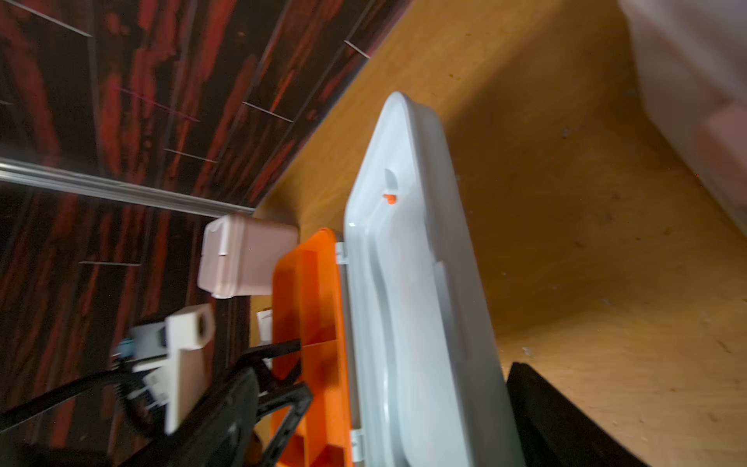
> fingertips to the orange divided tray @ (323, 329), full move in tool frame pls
Left: 64 mm, down: 136 mm, forward: 155 mm.
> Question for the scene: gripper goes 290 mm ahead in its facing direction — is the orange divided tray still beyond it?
Nope.
